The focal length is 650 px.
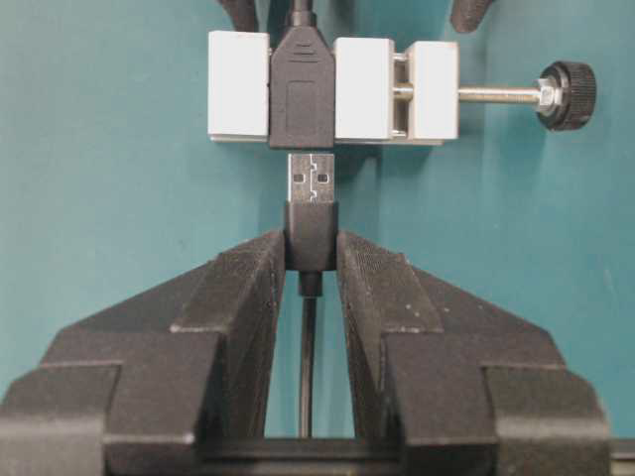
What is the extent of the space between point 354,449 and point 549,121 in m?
0.135

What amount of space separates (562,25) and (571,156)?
38mm

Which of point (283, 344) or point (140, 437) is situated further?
point (283, 344)

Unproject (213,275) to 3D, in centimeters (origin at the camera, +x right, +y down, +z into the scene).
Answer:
(-1.8, 0.5, 11.3)

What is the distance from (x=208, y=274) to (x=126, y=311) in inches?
0.95

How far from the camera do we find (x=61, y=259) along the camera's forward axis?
17.2 centimetres

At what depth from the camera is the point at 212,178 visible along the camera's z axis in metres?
0.177

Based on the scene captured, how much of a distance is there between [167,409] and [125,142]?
119 mm

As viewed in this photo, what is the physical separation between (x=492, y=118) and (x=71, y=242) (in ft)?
0.404

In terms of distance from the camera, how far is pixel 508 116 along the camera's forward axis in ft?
0.617

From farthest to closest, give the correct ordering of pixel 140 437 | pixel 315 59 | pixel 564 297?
pixel 564 297, pixel 315 59, pixel 140 437

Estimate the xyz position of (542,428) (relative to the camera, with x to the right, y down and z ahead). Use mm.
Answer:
(24, 19, 68)

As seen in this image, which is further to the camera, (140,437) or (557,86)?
(557,86)

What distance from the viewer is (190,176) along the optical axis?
17.6 cm

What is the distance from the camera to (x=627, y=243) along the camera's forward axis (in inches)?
7.64

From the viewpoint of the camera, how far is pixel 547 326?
19.2 cm

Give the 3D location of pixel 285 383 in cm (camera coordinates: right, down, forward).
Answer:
(-0.8, 3.9, 18.2)

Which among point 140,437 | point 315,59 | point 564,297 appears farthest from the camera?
point 564,297

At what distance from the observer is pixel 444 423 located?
0.224ft

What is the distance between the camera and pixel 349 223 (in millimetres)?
183

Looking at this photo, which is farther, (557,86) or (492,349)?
(557,86)

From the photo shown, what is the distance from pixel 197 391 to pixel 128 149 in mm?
116

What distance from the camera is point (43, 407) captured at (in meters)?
0.068
